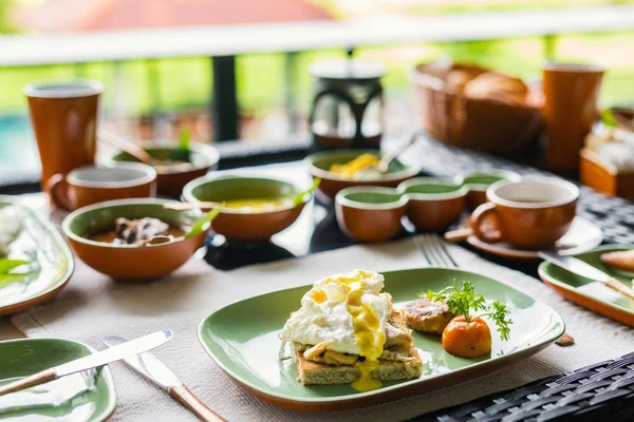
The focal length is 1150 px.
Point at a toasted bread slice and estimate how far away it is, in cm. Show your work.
Pixel: (354, 372)
Edge pixels: (299, 372), (422, 363)
Apparent span = sqrt((422 - 299)**2 + (372 - 363)**2) = 123 px
Actual span ~ 8.8 cm
Depth = focal length * actual span / apparent span = 1150 * 8.8 / 123 = 82.3 cm
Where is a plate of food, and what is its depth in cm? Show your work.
Pixel: (376, 334)
Edge pixels: (208, 350), (560, 319)
Apparent span = sqrt((560 - 208)**2 + (350 - 319)**2) = 353 px
Actual span ~ 26.5 cm
Depth = focal length * actual span / apparent span = 1150 * 26.5 / 353 = 86.3 cm
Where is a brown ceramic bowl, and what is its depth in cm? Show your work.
Pixel: (130, 253)
Edge pixels: (63, 233), (201, 245)
Apparent span = sqrt((201 - 63)**2 + (245 - 233)**2) = 139 px
Actual span ~ 12.0 cm
Depth = focal length * actual span / apparent span = 1150 * 12.0 / 139 = 99.3 cm
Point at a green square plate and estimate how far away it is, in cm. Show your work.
Pixel: (278, 379)
Edge pixels: (211, 357), (563, 325)
Apparent span = sqrt((563 - 211)**2 + (357 - 325)**2) = 353 px
Actual span ~ 27.0 cm
Depth = focal length * actual span / apparent span = 1150 * 27.0 / 353 = 88.0 cm
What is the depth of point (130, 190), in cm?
113.4
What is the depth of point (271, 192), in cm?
119.8
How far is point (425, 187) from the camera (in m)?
1.19
